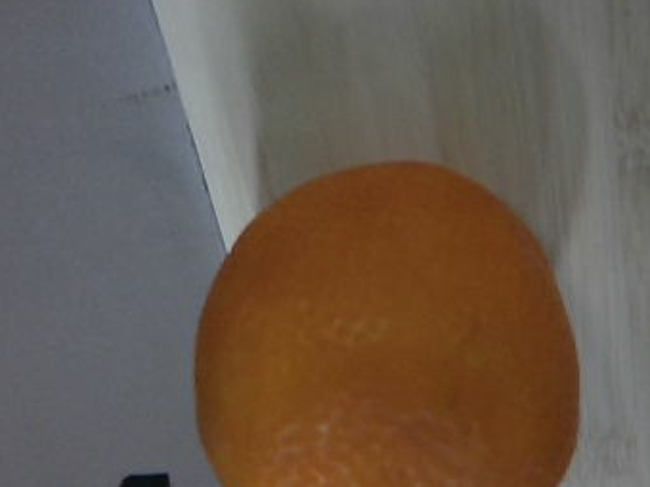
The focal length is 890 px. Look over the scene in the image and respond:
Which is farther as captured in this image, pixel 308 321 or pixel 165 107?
pixel 165 107

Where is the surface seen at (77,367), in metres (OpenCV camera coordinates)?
(-0.068, 0.034, 0.253)

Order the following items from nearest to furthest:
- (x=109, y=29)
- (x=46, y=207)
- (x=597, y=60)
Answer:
(x=597, y=60), (x=109, y=29), (x=46, y=207)

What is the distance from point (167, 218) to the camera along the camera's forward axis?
222mm

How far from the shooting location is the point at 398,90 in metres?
0.187

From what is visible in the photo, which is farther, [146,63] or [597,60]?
[146,63]

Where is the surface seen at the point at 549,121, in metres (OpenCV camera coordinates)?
(0.048, -0.026, 0.185)

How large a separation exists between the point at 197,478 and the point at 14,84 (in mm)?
126

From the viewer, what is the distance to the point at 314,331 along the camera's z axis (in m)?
0.144

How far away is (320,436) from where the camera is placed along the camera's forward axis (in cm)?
14.5

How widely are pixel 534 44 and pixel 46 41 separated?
4.29 inches

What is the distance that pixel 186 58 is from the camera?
19.2cm

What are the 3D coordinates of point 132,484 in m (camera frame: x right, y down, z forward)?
(-0.030, 0.038, 0.146)

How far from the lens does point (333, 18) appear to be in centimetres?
18.1

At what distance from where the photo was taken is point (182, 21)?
18.8 centimetres

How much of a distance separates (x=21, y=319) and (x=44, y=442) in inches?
1.75

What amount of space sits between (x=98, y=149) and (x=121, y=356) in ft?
0.206

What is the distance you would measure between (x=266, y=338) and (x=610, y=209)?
0.089 meters

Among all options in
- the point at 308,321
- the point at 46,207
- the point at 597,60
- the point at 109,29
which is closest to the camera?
the point at 308,321

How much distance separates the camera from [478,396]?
142mm

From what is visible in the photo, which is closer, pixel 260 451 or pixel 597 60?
pixel 260 451

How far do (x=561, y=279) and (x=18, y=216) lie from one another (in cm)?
13.5

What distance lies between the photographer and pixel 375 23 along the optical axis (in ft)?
0.592
